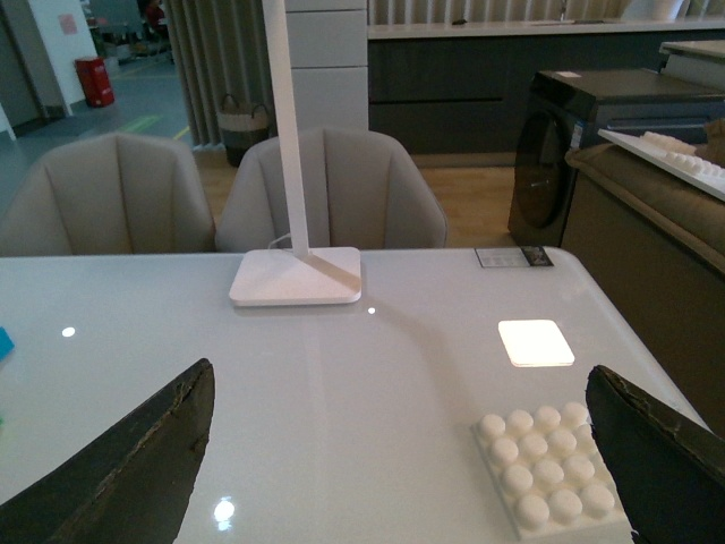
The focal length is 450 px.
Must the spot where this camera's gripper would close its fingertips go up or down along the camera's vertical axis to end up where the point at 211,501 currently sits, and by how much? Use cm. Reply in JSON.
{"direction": "down", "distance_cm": 21.2}

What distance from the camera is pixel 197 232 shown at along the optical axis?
0.994 metres

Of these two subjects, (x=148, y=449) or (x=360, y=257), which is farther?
(x=360, y=257)

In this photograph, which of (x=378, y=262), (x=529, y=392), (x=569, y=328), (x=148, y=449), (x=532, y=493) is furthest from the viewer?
(x=378, y=262)

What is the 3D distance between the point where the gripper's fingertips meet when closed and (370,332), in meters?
0.607

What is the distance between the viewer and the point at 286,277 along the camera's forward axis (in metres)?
0.807

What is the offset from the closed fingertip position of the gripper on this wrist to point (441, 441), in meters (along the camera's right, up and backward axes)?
(0.084, -0.170, -0.429)

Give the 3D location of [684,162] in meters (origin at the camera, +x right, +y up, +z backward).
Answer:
(0.971, 0.346, -1.347)

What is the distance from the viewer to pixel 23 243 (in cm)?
97.3

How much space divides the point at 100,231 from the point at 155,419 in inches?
45.19

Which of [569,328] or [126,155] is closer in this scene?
[569,328]

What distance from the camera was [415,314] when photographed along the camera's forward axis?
0.744 meters

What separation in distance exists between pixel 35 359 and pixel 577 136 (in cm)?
194.4

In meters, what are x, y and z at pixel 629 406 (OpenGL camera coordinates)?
(0.051, -0.024, -0.085)

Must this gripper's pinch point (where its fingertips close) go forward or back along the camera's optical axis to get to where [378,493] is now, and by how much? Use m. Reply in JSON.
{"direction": "forward", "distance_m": 0.375}

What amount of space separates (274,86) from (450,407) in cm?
52.5

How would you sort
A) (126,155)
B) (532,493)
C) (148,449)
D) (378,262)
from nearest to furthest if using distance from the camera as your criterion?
(148,449)
(532,493)
(378,262)
(126,155)

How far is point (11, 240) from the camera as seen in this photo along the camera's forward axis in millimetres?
960

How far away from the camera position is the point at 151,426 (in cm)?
7.6

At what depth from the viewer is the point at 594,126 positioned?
5.785ft

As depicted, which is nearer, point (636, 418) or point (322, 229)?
point (636, 418)

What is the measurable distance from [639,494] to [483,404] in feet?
1.700

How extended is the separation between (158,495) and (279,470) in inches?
18.24

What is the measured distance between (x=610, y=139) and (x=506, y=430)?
1545 millimetres

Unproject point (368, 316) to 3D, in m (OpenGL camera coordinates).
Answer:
(0.010, -0.065, -0.743)

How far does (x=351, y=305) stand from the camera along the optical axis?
2.524 ft

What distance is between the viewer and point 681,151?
1534mm
